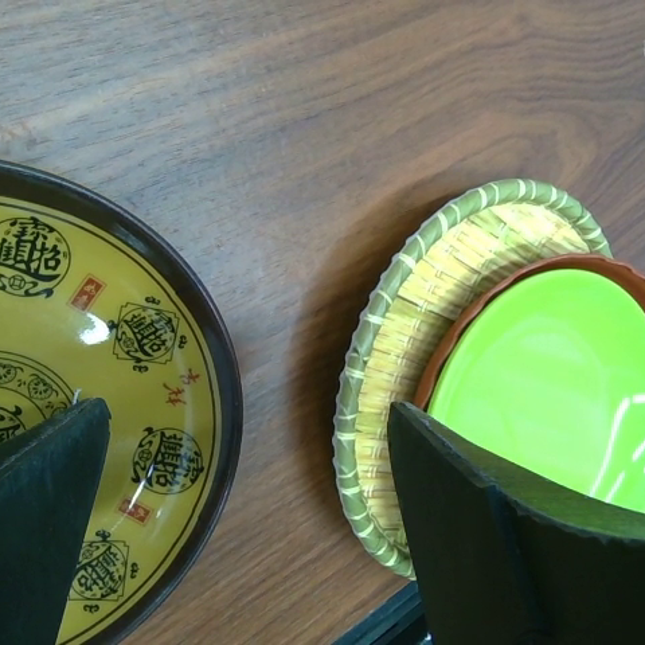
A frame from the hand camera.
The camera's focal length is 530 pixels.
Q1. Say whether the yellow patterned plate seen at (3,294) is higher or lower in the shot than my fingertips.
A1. Higher

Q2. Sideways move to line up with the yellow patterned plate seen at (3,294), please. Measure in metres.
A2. Left 0.065 metres

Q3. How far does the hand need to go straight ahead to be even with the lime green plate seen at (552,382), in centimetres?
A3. 5.7 centimetres

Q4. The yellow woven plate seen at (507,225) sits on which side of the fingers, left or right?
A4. Right

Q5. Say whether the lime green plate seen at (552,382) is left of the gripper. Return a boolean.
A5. False

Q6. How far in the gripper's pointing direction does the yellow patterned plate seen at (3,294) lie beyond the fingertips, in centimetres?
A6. 2.0 centimetres

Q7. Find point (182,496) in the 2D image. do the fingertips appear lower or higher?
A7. Higher

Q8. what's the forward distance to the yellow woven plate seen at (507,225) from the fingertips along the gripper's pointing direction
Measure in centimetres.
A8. 9.3 centimetres

